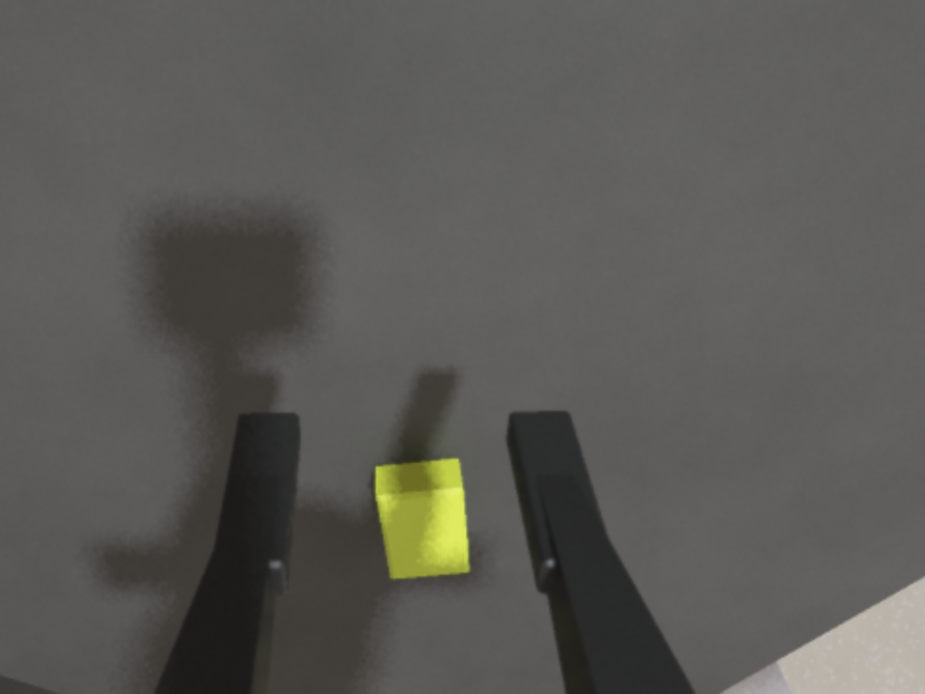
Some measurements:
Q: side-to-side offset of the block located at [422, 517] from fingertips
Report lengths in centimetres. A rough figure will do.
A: Right by 1 centimetre
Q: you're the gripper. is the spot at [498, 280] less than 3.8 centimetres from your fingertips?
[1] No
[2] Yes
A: [1] No
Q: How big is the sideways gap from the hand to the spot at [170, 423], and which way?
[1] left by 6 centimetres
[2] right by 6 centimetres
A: [1] left by 6 centimetres
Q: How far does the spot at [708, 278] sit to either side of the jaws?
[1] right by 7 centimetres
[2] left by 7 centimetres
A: [1] right by 7 centimetres
